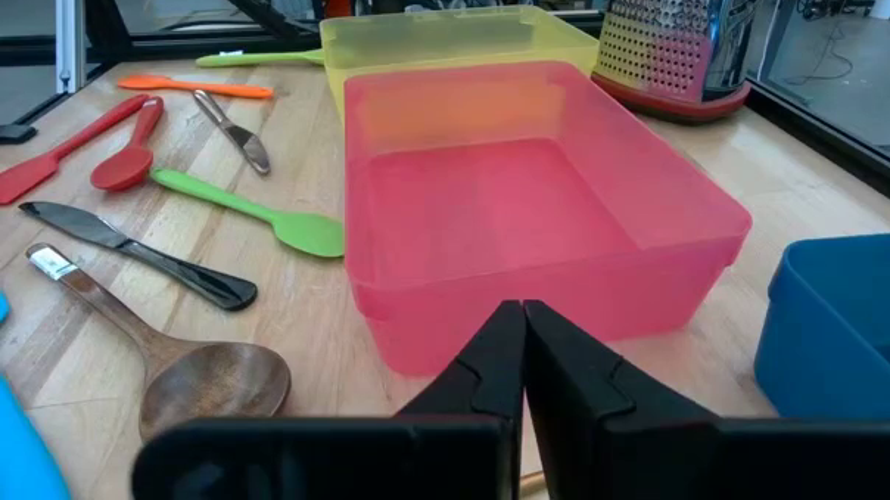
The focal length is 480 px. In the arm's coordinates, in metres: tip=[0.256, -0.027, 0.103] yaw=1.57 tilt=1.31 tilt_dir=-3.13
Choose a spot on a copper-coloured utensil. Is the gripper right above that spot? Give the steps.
Copper-coloured utensil: at (221, 379)
Spot straight below the gripper: below the picture
Offset right in the picture ≈ -0.129 m
Offset up in the picture ≈ 0.059 m
Picture right, in the arm's axes = (cos(yaw), sin(yaw)) = (cos(1.57), sin(1.57)) = (0.001, 1.000)
Picture up, in the arm's axes = (-sin(yaw), cos(yaw)) = (-1.000, 0.001)
Move = offset right × picture right + offset up × picture up = -0.129 × (0.001, 1.000) + 0.059 × (-1.000, 0.001) = (-0.059, -0.129) m
Target = tip + move = (0.256, -0.027) + (-0.059, -0.129) = (0.197, -0.156) m
Length of the move = √((-0.059)² + (-0.129)²) = 0.142 m
Lined up (within 0.02 m)? 0.142 ≥ 0.02, so no
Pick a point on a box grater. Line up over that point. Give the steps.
Box grater: at (680, 12)
Spot straight below the gripper: below the picture
Offset right in the picture ≈ 0.172 m
Offset up in the picture ≈ 0.389 m
Picture right, in the arm's axes = (cos(yaw), sin(yaw)) = (cos(1.57), sin(1.57)) = (0.001, 1.000)
Picture up, in the arm's axes = (-sin(yaw), cos(yaw)) = (-1.000, 0.001)
Move = offset right × picture right + offset up × picture up = 0.172 × (0.001, 1.000) + 0.389 × (-1.000, 0.001) = (-0.389, 0.172) m
Target = tip + move = (0.256, -0.027) + (-0.389, 0.172) = (-0.133, 0.145) m
Length of the move = √((-0.389)² + 0.172²) = 0.425 m
Lined up to begin with (within 0.02 m)? 0.425 ≥ 0.02, so no
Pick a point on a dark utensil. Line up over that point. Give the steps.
Dark utensil: at (230, 292)
Spot straight below the gripper: below the picture
Offset right in the picture ≈ -0.155 m
Offset up in the picture ≈ 0.126 m
Picture right, in the arm's axes = (cos(yaw), sin(yaw)) = (cos(1.57), sin(1.57)) = (0.001, 1.000)
Picture up, in the arm's axes = (-sin(yaw), cos(yaw)) = (-1.000, 0.001)
Move = offset right × picture right + offset up × picture up = -0.155 × (0.001, 1.000) + 0.126 × (-1.000, 0.001) = (-0.126, -0.155) m
Target = tip + move = (0.256, -0.027) + (-0.126, -0.155) = (0.130, -0.182) m
Length of the move = √((-0.126)² + (-0.155)²) = 0.200 m
Lined up to begin with (within 0.02 m)? 0.200 ≥ 0.02, so no
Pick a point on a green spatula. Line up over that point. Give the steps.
Green spatula: at (310, 232)
Spot straight below the gripper: below the picture
Offset right in the picture ≈ -0.127 m
Offset up in the picture ≈ 0.189 m
Picture right, in the arm's axes = (cos(yaw), sin(yaw)) = (cos(1.57), sin(1.57)) = (0.001, 1.000)
Picture up, in the arm's axes = (-sin(yaw), cos(yaw)) = (-1.000, 0.001)
Move = offset right × picture right + offset up × picture up = -0.127 × (0.001, 1.000) + 0.189 × (-1.000, 0.001) = (-0.189, -0.127) m
Target = tip + move = (0.256, -0.027) + (-0.189, -0.127) = (0.067, -0.154) m
Length of the move = √((-0.189)² + (-0.127)²) = 0.228 m
Lined up to begin with (within 0.02 m)? 0.228 ≥ 0.02, so no
